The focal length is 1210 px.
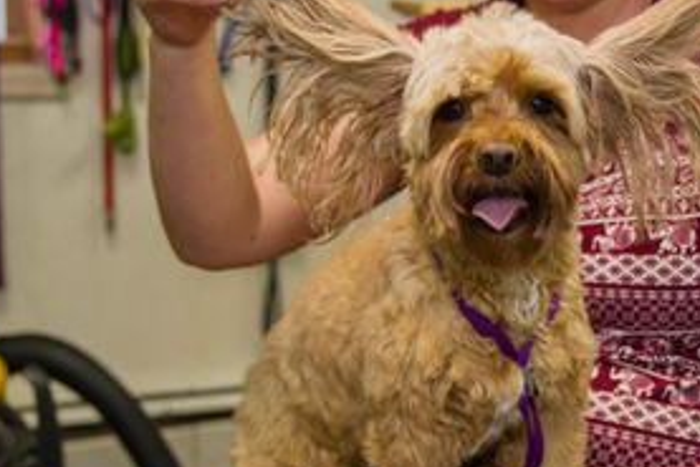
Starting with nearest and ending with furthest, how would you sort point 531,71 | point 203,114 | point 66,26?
point 531,71 → point 203,114 → point 66,26

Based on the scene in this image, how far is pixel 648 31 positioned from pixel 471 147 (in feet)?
0.71

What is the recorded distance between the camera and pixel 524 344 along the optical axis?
3.72 feet

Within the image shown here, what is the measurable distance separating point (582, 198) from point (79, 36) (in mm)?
2033

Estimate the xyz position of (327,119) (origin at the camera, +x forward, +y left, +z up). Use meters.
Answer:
(1.20, 0.02, 0.11)

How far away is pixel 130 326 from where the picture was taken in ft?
10.8

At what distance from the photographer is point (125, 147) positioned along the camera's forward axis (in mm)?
3139

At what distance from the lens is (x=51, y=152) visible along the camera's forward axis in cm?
313

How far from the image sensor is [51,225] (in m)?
3.17

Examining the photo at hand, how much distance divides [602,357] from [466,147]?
1.32 ft

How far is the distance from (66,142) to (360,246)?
2.01m

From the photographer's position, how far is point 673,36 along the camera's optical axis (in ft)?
3.61

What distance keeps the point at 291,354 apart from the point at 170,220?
23 centimetres

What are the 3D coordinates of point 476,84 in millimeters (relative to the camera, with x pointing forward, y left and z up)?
(1090, -115, 136)

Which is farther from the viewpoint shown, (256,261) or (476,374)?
(256,261)

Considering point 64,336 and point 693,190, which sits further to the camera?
point 64,336

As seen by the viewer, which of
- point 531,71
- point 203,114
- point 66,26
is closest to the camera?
point 531,71

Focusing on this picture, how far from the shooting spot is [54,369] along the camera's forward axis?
7.90 feet

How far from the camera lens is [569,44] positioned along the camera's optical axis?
44.4 inches

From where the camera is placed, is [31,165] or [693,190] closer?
[693,190]

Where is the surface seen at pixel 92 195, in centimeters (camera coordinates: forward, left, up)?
(318, 66, 10)

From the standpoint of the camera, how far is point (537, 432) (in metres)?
1.18

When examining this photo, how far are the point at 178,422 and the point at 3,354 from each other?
3.24 ft
